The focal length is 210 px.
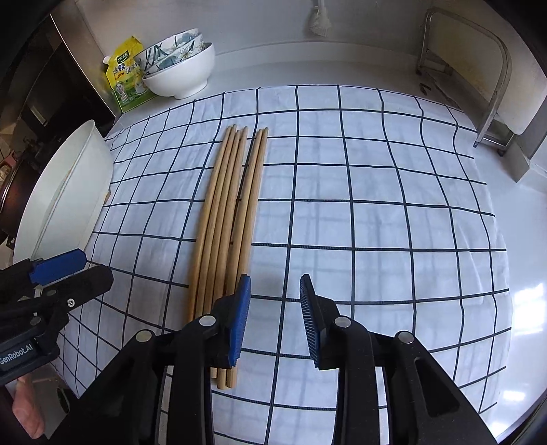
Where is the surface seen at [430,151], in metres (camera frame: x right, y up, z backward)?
(0.168, 0.089, -0.167)

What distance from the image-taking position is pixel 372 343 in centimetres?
6.8

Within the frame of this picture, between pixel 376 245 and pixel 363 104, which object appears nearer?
pixel 376 245

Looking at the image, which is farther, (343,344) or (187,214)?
(187,214)

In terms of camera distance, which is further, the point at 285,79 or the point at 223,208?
the point at 285,79

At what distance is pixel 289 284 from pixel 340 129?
0.165m

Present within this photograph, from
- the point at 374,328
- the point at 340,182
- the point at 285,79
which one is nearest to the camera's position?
the point at 374,328

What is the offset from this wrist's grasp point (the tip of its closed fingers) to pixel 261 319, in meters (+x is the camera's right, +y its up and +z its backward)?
(-0.010, -0.022, -0.007)

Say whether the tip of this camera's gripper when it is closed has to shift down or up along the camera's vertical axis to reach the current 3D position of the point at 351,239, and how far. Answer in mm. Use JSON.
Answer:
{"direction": "up", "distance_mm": 32}

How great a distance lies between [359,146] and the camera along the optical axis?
18.2 centimetres

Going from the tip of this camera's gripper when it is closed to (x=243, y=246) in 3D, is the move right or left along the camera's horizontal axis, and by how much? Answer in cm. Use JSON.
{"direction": "left", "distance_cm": 2.4}

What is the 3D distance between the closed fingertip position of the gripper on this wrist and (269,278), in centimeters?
1.9

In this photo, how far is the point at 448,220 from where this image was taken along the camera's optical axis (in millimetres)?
136

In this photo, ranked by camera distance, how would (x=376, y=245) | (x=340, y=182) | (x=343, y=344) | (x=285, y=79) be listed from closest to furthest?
(x=343, y=344)
(x=376, y=245)
(x=340, y=182)
(x=285, y=79)

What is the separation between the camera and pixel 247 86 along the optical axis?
0.894ft

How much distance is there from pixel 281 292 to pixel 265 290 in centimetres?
1.2

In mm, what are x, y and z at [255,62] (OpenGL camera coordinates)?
(-37, 330, -306)

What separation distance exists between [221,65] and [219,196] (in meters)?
0.338

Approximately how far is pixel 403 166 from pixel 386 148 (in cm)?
2.6

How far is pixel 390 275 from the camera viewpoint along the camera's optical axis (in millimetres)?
132

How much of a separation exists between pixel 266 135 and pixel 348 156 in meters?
0.087

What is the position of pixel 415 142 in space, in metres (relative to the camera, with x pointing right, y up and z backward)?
(0.152, 0.098, -0.174)

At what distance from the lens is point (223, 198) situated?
17.5 centimetres

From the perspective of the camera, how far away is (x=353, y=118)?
19.2 centimetres

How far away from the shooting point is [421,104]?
0.159 m

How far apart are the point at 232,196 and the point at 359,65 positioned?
1.138 ft

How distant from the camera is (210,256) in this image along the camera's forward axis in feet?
0.510
